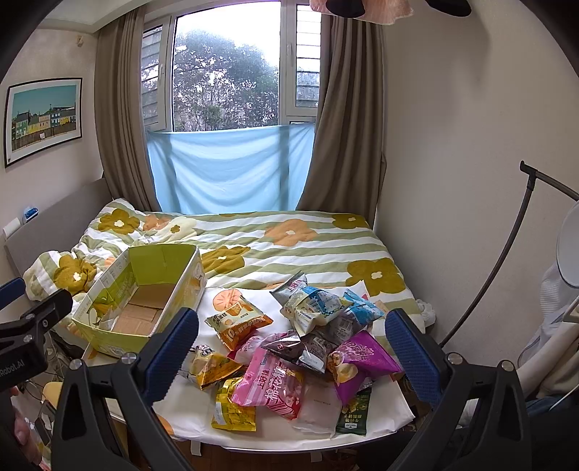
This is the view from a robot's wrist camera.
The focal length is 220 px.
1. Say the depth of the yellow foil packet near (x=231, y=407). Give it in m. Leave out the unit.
0.260
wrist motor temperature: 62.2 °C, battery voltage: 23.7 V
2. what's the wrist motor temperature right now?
62.2 °C
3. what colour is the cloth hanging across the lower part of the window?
it's light blue.
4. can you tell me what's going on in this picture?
a bunch of colourful snack-style packets and an open box sit on a white surface by a bed with patterned bedding, with a curtained window behind and black gripper parts in the foreground.
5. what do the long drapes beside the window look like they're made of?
some kind of fabric
